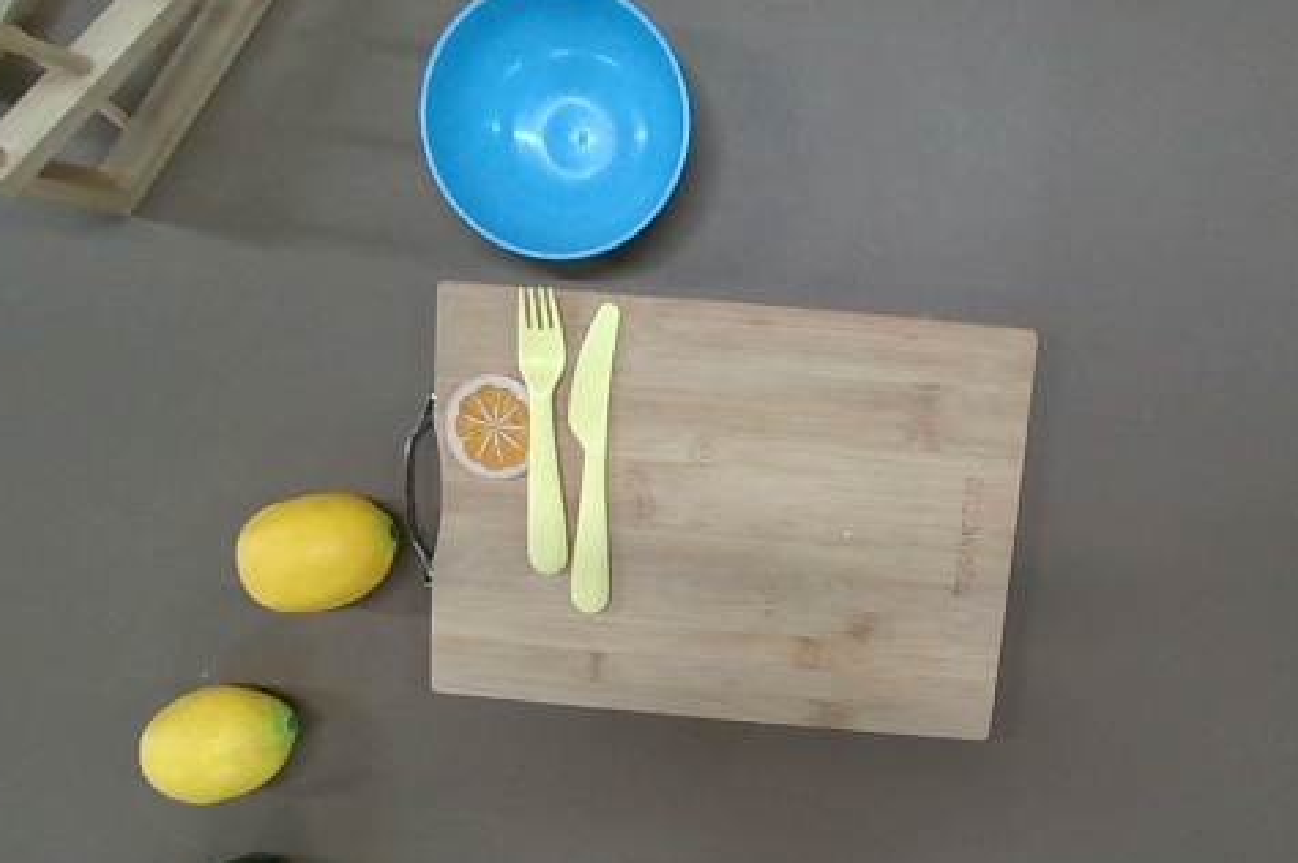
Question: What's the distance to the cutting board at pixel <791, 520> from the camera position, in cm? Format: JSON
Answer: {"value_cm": 59.6}

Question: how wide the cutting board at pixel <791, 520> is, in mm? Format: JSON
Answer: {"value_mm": 324}

